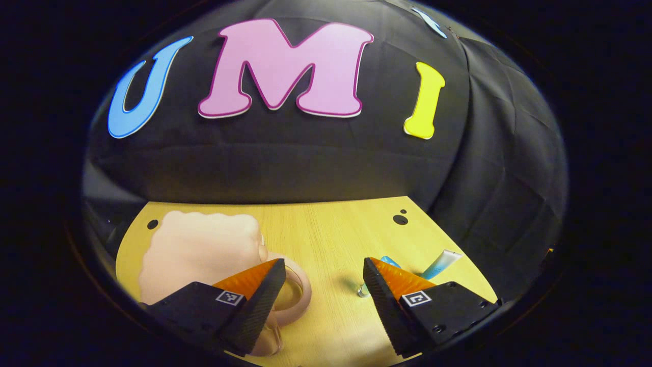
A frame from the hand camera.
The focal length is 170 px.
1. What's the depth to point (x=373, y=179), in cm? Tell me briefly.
Somewhere near 50.7 centimeters.
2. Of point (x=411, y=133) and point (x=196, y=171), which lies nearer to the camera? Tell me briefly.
Looks like point (x=196, y=171).
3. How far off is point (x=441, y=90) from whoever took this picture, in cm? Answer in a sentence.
That's 34.2 centimeters.
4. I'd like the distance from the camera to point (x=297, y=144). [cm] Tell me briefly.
Close to 36.8 centimeters.
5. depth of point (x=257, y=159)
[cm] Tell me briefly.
Estimated at 36.7 centimeters.
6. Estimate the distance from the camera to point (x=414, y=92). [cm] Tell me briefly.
Roughly 33.4 centimeters from the viewpoint.
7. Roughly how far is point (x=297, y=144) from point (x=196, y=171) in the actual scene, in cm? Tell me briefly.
Estimated: 28.7 centimeters.
